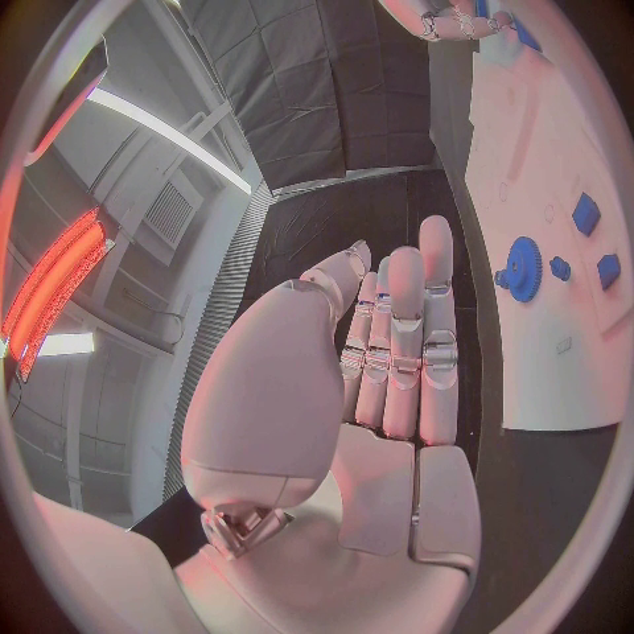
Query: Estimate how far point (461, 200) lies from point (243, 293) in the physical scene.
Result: Roughly 113.7 cm
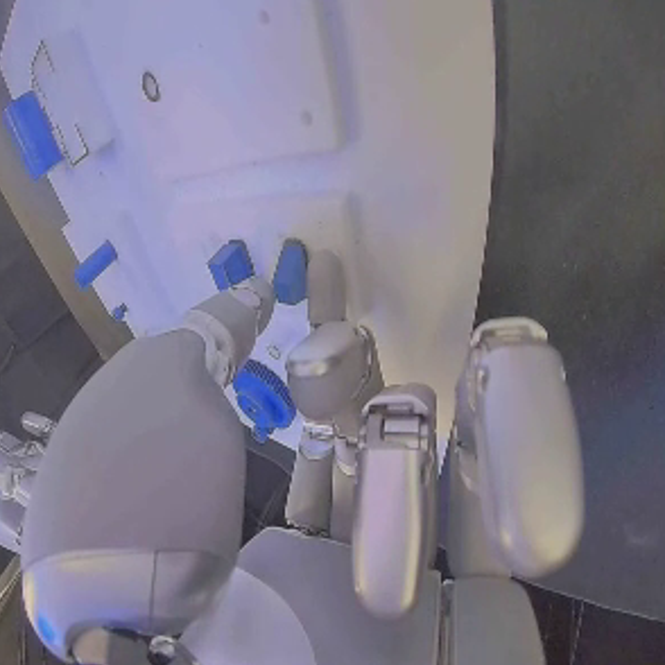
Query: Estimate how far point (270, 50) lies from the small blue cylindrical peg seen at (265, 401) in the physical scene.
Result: Roughly 18.0 cm
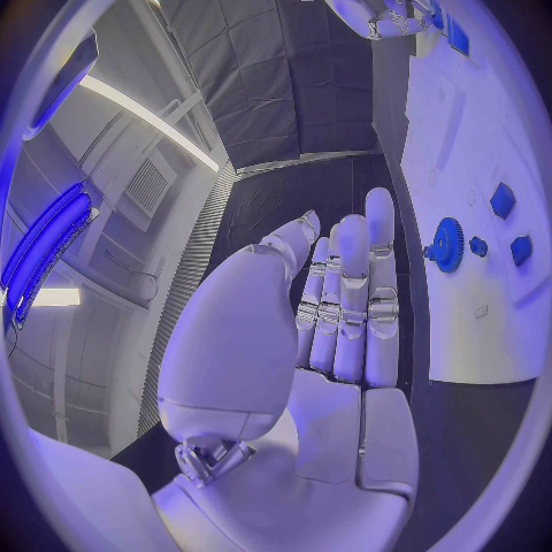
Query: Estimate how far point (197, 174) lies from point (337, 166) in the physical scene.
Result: Roughly 185.6 cm
